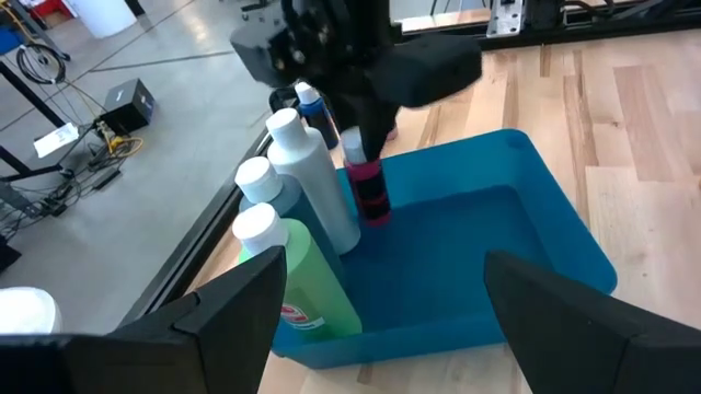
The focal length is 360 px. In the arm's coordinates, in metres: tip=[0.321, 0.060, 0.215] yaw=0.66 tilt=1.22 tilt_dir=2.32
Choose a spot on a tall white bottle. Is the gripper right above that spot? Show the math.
Tall white bottle: pixel (314, 181)
Where the gripper would land: below the picture
Error right in the picture: about -0.066 m
Error up in the picture: about 0.169 m
Picture right, in the arm's axes = (cos(yaw), sin(yaw)) = (cos(0.66), sin(0.66)) = (0.790, 0.613)
Picture up, in the arm's axes = (-sin(yaw), cos(yaw)) = (-0.613, 0.790)
Move = error right * picture right + error up * picture up = -0.066 * (0.790, 0.613) + 0.169 * (-0.613, 0.790) = (-0.156, 0.093) m
Target = tip + move = (0.321, 0.060) + (-0.156, 0.093) = (0.165, 0.153) m
Distance to move = sqrt((-0.156)^2 + 0.093^2) = 0.182 m
Lined up (within 0.02 m)? 0.182 >= 0.02, so no
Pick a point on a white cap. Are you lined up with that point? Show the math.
White cap: pixel (353, 146)
Where the gripper would land: below the picture
Error right in the picture: about -0.028 m
Error up in the picture: about 0.185 m
Picture right, in the arm's axes = (cos(yaw), sin(yaw)) = (cos(0.66), sin(0.66)) = (0.790, 0.613)
Picture up, in the arm's axes = (-sin(yaw), cos(yaw)) = (-0.613, 0.790)
Move = error right * picture right + error up * picture up = -0.028 * (0.790, 0.613) + 0.185 * (-0.613, 0.790) = (-0.136, 0.129) m
Target = tip + move = (0.321, 0.060) + (-0.136, 0.129) = (0.185, 0.189) m
Distance to move = sqrt((-0.136)^2 + 0.129^2) = 0.187 m
Lined up (within 0.02 m)? 0.187 >= 0.02, so no
